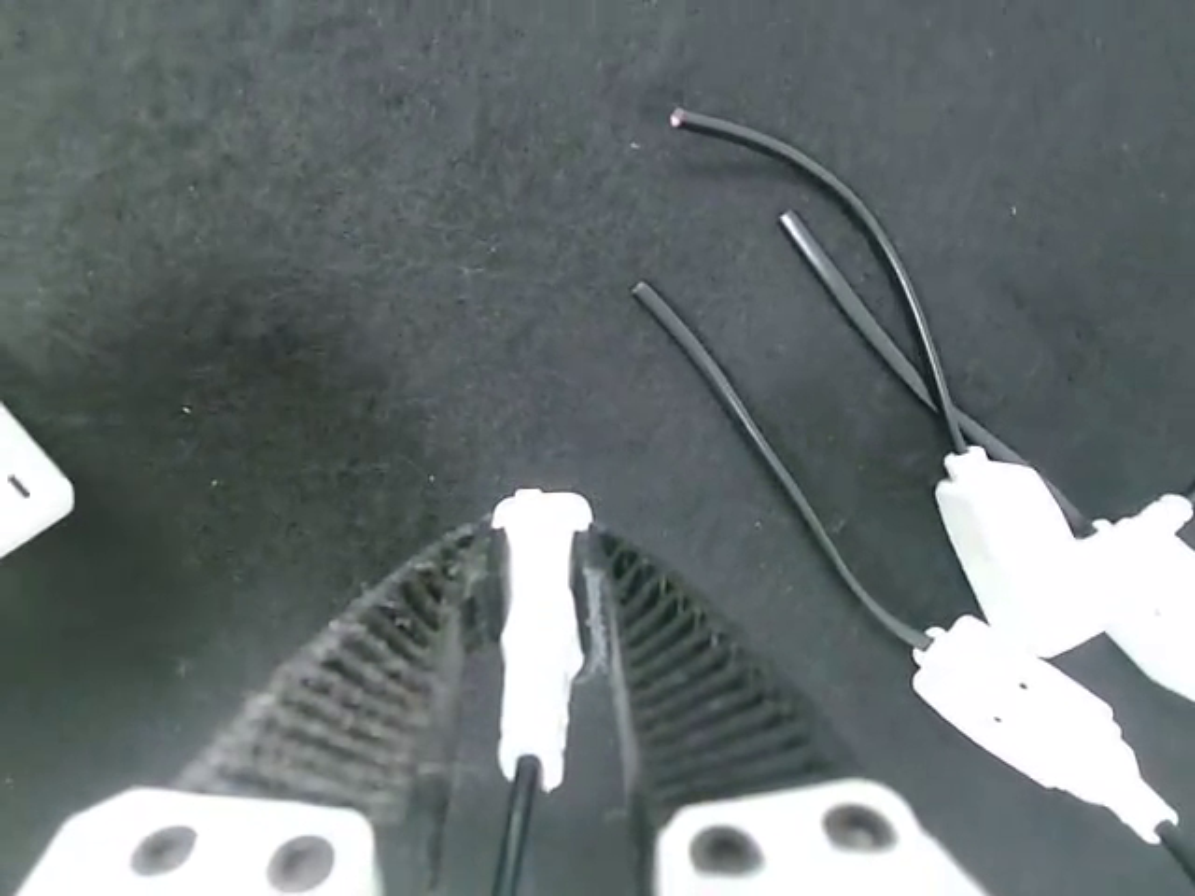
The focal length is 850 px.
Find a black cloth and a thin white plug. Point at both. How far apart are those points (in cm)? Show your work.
Black cloth: at (325, 243), depth ≈ 21.4 cm
Thin white plug: at (1001, 695), depth ≈ 23.6 cm
Gap across the image ≈ 21.7 cm
Depth gap = 23.6 - 21.4 = 2.2 cm
Distance = √(gap across the image² + depth gap²) = √(21.7² + 2.2²) = 21.8 cm
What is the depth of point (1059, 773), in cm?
22.9
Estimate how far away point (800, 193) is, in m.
0.23
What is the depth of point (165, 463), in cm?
21.7
